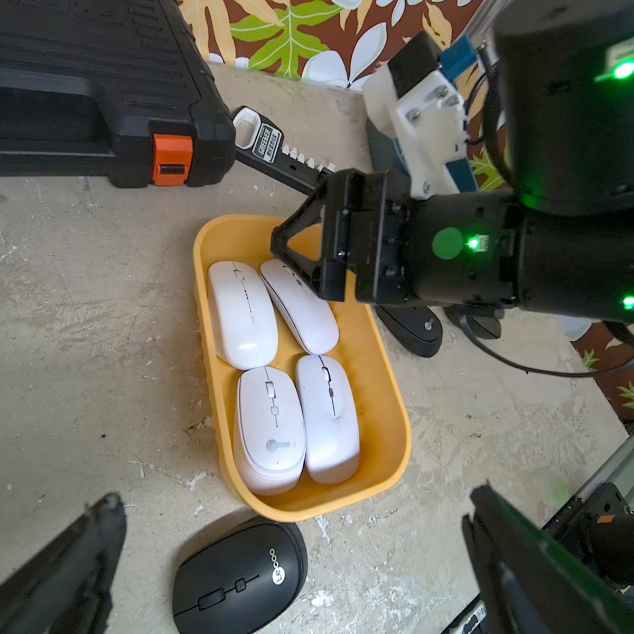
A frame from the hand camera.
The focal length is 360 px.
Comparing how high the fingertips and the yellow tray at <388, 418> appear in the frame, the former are lower.
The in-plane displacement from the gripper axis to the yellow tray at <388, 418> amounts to 2.9 inches to the right and 5.1 inches down.
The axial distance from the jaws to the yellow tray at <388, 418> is 6.8 inches.
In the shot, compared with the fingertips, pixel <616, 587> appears lower.
